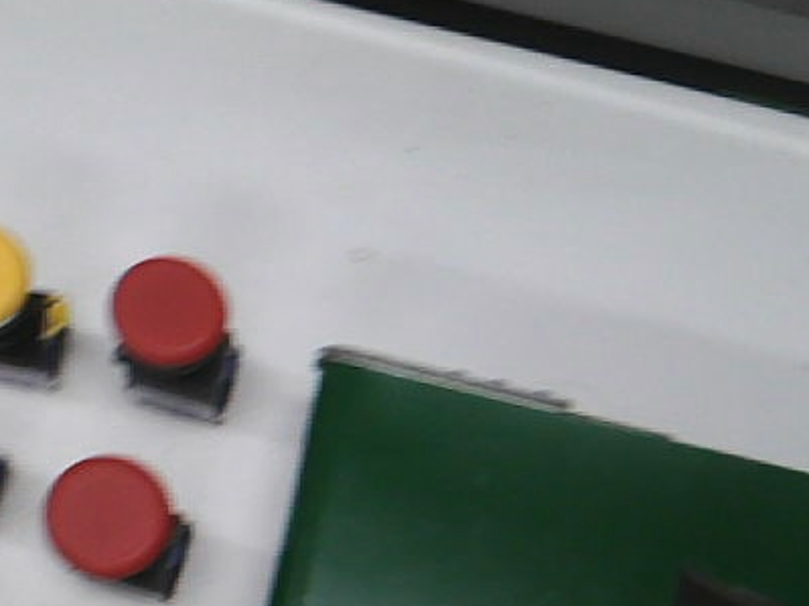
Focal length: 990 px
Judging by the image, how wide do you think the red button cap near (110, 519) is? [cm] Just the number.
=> 3.7
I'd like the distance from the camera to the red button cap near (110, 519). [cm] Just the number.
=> 29.0
